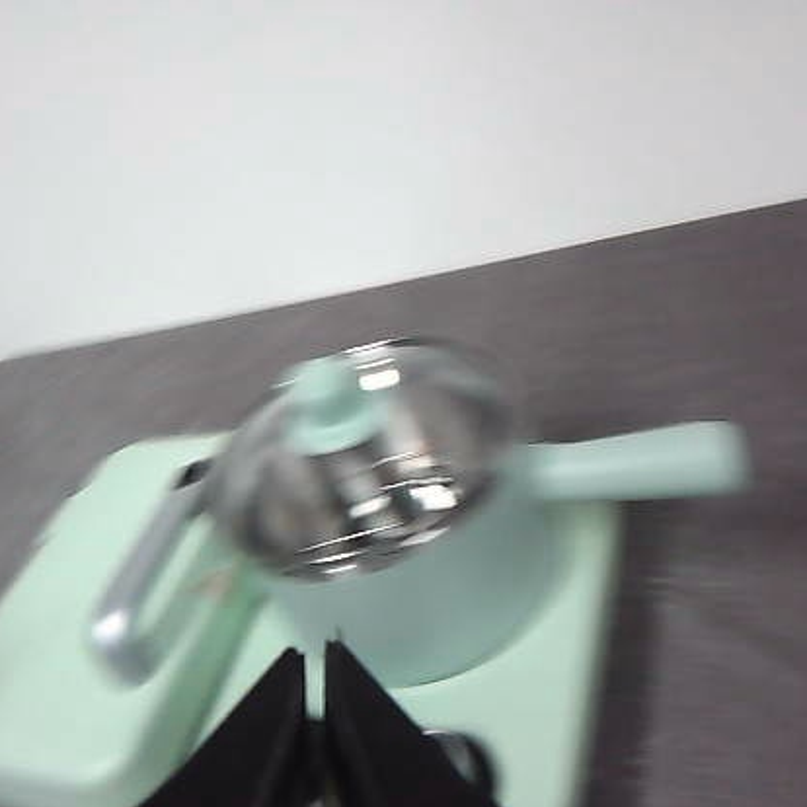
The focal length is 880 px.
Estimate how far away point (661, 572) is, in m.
0.47
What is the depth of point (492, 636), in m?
0.40
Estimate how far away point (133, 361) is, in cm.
94.8
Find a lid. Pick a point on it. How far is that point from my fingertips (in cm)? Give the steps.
Where the fingertips would meet: pixel (317, 676), depth ≈ 12.3 cm
Lid: pixel (379, 439), depth ≈ 40.0 cm
Forward = object depth − fingertip depth = 40.0 − 12.3 = 27.7 cm
Right of the fingertips ≈ 3.1 cm
Down from the fingertips ≈ -4.1 cm
Distance = √(forward² + right² + down²) = √(27.7² + 3.1² + (-4.1)²) = 28.2 cm
